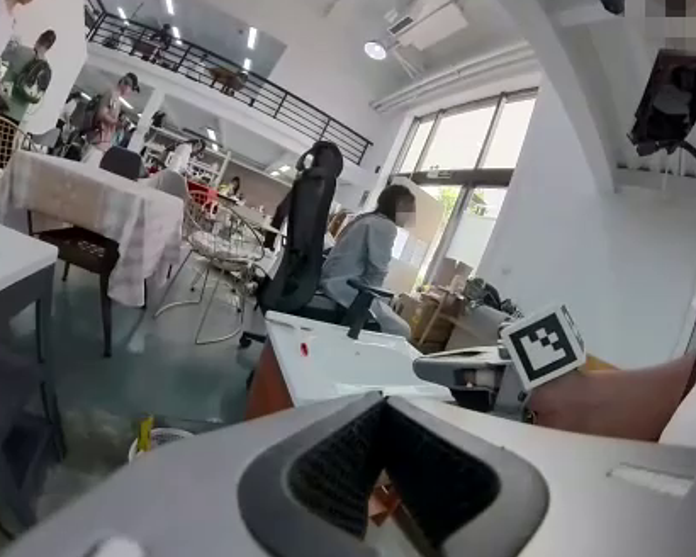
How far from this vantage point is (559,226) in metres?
2.258

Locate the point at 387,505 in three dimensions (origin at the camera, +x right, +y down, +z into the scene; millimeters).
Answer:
(142, 975, 882)

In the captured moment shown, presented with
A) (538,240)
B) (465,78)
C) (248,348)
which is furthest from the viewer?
(465,78)

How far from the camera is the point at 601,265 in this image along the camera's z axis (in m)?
1.805

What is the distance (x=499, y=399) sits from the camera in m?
0.218

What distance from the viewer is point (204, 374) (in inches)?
43.96

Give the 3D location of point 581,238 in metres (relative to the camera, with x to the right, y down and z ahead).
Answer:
(2.437, -0.415, 2.025)

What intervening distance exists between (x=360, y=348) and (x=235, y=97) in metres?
6.445

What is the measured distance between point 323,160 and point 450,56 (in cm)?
577.8

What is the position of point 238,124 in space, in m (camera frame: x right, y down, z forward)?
(-2.577, -3.467, 5.173)

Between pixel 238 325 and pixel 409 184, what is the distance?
9.414 feet

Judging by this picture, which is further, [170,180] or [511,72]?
[511,72]

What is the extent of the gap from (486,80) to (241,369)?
18.690ft

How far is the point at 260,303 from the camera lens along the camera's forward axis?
47.87 inches

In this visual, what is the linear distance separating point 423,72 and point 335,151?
237.34 inches

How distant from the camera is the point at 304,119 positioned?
5.771 meters

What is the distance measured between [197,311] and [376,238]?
1301 millimetres

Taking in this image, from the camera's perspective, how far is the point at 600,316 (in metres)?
1.747

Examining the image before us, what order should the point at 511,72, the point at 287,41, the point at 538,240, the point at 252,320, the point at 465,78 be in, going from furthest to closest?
1. the point at 287,41
2. the point at 465,78
3. the point at 511,72
4. the point at 538,240
5. the point at 252,320

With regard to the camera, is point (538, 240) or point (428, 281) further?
point (428, 281)

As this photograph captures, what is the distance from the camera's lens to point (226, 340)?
4.877 ft

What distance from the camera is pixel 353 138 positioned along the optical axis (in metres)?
6.368

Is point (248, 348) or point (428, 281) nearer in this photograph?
point (248, 348)
